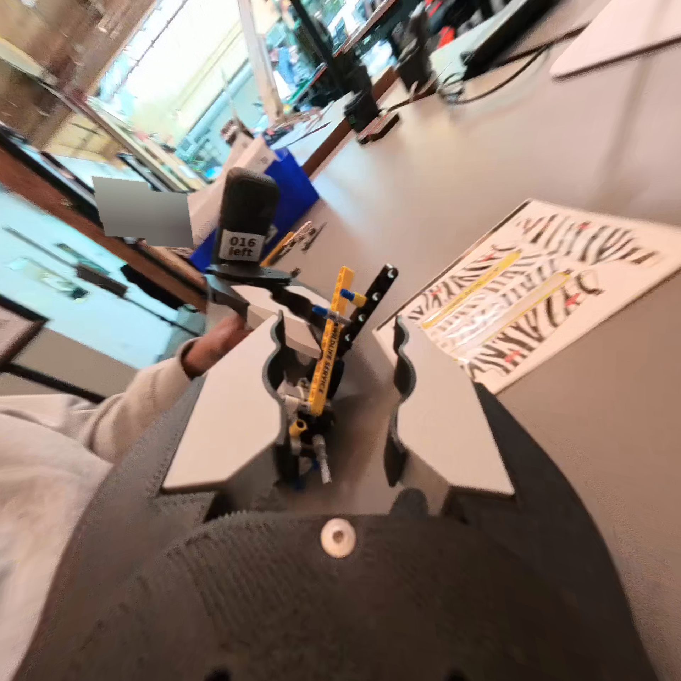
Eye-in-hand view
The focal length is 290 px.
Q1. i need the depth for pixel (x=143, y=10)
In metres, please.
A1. 4.264

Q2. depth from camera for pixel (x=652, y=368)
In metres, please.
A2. 0.111

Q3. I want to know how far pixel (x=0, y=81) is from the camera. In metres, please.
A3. 3.817

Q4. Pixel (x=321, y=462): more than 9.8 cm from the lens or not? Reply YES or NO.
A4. YES

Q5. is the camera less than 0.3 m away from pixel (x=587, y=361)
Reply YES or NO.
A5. YES

